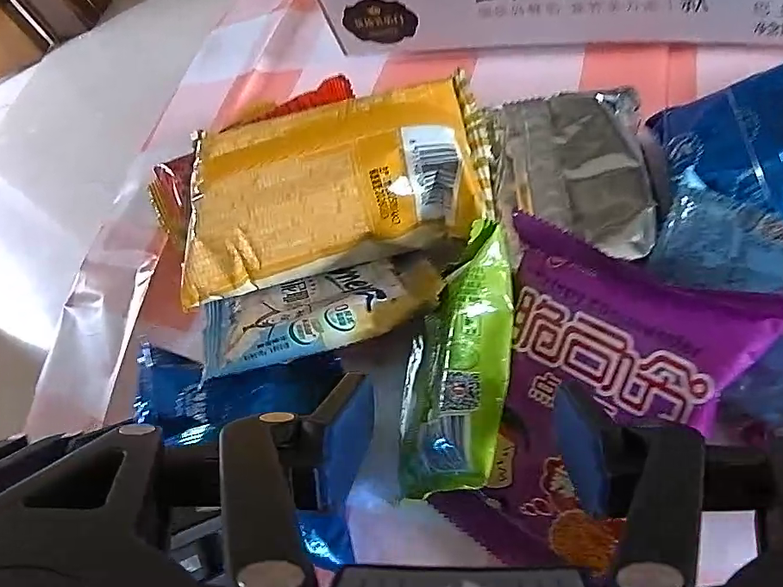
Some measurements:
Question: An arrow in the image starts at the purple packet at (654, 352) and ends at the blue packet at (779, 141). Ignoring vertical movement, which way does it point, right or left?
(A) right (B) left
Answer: (A)

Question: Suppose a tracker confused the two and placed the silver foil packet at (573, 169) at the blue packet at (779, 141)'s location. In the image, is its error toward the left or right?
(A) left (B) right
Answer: (B)

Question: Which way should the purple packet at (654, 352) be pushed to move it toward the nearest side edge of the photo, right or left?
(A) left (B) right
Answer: (B)

